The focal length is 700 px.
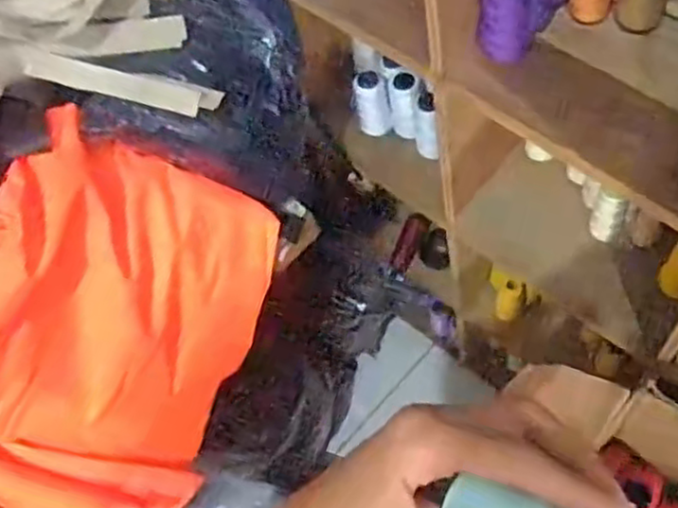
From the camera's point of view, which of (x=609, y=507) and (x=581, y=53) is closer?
(x=609, y=507)

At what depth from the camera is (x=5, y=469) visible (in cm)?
84.0

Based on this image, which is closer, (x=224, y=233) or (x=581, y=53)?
(x=581, y=53)

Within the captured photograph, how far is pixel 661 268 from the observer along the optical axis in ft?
2.821

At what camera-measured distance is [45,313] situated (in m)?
0.792

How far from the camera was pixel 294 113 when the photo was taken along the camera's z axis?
932 mm

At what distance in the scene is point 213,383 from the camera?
3.185ft

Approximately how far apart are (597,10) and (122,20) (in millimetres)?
527

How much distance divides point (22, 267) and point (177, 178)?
0.192m

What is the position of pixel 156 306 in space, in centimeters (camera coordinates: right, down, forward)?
(-21.0, 6.0, 87.3)

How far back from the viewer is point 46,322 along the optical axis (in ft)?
2.612

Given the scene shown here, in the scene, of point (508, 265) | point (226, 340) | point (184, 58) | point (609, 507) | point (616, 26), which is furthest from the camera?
point (508, 265)

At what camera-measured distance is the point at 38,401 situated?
821mm

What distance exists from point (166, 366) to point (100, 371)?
79 millimetres

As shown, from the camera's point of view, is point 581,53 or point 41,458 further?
point 41,458

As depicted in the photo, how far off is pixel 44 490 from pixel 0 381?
0.569 feet

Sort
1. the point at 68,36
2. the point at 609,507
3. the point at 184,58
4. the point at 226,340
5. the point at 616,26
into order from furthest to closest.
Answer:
the point at 226,340 > the point at 184,58 > the point at 68,36 > the point at 616,26 > the point at 609,507

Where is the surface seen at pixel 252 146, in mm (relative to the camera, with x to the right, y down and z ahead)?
(-106, -138, 912)

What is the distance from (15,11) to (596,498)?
767 mm

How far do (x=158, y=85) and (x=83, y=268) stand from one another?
0.711 ft

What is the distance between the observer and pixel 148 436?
93.3cm

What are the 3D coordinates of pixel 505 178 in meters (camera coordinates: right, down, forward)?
(0.275, -0.125, 1.120)

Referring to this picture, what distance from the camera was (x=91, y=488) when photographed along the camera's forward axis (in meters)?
0.919
